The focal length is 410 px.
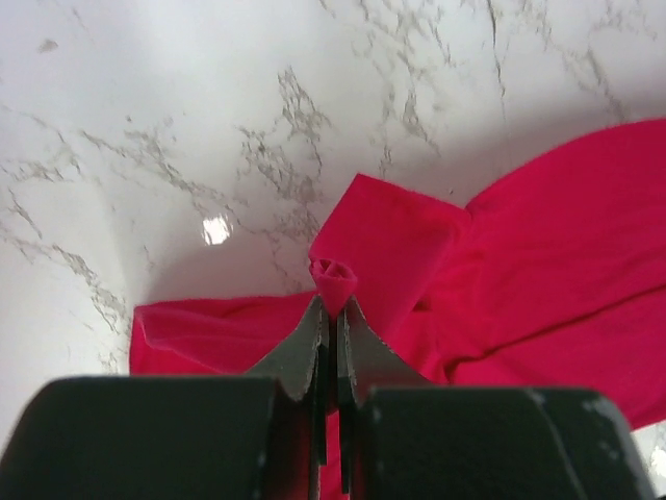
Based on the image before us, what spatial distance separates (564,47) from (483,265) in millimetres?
174

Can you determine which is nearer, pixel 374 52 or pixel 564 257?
pixel 374 52

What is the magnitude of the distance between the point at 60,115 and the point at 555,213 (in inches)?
14.56

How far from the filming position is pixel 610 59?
30.9 cm

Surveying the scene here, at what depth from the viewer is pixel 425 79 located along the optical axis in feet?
0.962

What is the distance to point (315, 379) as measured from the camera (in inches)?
2.94

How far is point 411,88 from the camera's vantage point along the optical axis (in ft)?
0.962

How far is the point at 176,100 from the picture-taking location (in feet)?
0.898

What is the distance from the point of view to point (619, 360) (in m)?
0.366

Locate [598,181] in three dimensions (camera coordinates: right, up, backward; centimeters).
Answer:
(21.3, 5.7, -33.1)

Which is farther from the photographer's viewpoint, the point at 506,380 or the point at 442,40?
the point at 506,380

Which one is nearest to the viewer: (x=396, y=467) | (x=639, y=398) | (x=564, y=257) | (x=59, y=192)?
(x=396, y=467)

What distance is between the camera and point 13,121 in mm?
263

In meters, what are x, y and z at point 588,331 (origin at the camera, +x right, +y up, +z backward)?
(0.215, -0.069, -0.348)

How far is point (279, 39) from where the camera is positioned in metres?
0.274

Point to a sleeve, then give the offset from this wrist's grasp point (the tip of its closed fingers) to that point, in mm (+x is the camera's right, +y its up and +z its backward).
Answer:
(381, 244), offset (25, 23, -76)

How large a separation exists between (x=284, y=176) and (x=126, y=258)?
0.422 feet

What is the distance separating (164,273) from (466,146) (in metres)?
0.244
